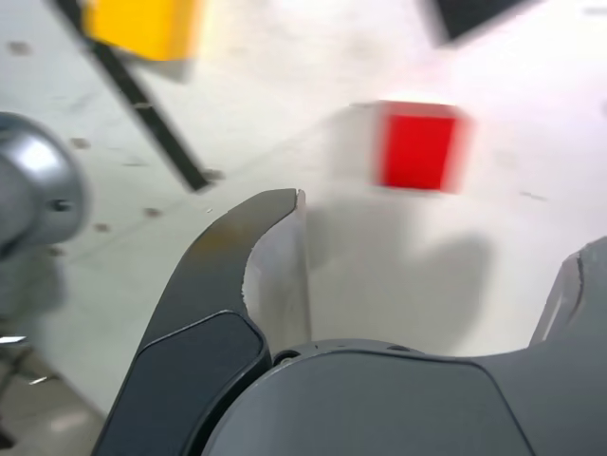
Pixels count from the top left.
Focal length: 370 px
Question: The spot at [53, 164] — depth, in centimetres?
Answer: approx. 26.9 centimetres

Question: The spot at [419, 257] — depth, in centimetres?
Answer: approx. 27.6 centimetres

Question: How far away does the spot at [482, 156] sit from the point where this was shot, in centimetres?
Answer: approx. 23.4 centimetres

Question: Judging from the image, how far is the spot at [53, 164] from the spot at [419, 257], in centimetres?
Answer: approx. 27.9 centimetres

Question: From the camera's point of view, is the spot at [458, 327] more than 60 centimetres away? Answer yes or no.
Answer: no

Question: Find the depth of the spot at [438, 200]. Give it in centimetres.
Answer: approx. 25.2 centimetres

